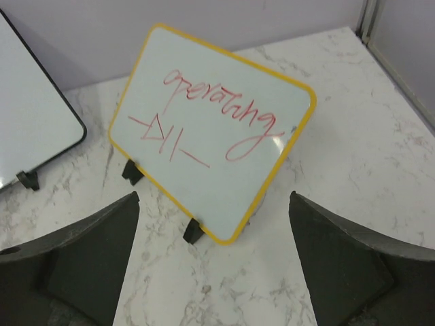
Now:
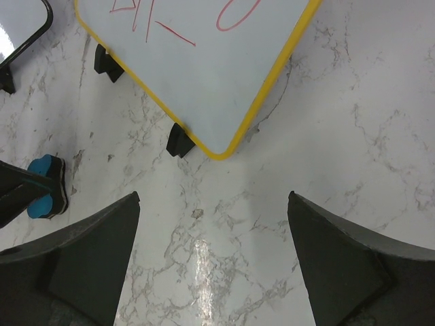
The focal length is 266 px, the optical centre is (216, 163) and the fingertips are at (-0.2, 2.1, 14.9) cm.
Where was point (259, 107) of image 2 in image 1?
[255, 208]
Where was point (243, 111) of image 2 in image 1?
[244, 210]
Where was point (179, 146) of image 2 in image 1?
[194, 235]
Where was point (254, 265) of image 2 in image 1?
out of view
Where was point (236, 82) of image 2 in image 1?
[238, 191]
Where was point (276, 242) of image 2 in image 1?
[270, 309]
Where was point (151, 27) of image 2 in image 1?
[175, 152]
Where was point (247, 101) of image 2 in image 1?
[246, 204]
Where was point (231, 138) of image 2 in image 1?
[235, 228]
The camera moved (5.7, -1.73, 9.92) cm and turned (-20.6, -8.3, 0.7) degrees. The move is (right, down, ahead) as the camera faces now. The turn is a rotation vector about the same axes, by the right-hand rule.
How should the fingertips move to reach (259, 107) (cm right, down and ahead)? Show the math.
Same point in image 1: (255, 208)
Lens distortion: small
Without the rotation = (255, 208) rotated by (20.6, 8.3, -0.7) degrees = (296, 110)
Disparity in x = 296 - 259 = 37 px
Pixels from centre = 296 - 216 = 80 px
Depth = (focal length * move right - pixels from centre * move ahead) / disparity = (266 * 5.7 - 80 * 9.92) / 37 = (1516.2 - 793.6) / 37 = 722.6 / 37 = 19.5 cm
Right of the camera = (x - centre x) * depth / focal length = (259 - 216) * 19.5 / 266 = 3.2 cm
Down from the camera = (y - centre y) * depth / focal length = (107 - 163) * 19.5 / 266 = -4.1 cm
From the fingertips = (right, down, depth) - fingertips = (3.2, -4.1, 19.5) - (-0.2, 2.1, 14.9) = (3.4, -6.2, 4.6) cm
Between the fingers? no
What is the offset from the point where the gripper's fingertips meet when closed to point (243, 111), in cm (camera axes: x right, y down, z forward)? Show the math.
Same point in image 1: (244, 210)
Lens distortion: small
Without the rotation = (244, 210) rotated by (20.6, 8.3, -0.7) degrees = (284, 113)
Disparity in x = 284 - 243 = 41 px
Pixels from centre = 284 - 216 = 68 px
Depth = (focal length * move right - pixels from centre * move ahead) / disparity = (266 * 5.7 - 68 * 9.92) / 41 = (1516.2 - 674.56) / 41 = 841.64 / 41 = 20.5 cm
Right of the camera = (x - centre x) * depth / focal length = (243 - 216) * 20.5 / 266 = 2.1 cm
Down from the camera = (y - centre y) * depth / focal length = (111 - 163) * 20.5 / 266 = -4.0 cm
From the fingertips = (right, down, depth) - fingertips = (2.1, -4.0, 20.5) - (-0.2, 2.1, 14.9) = (2.3, -6.1, 5.6) cm
Between the fingers? no
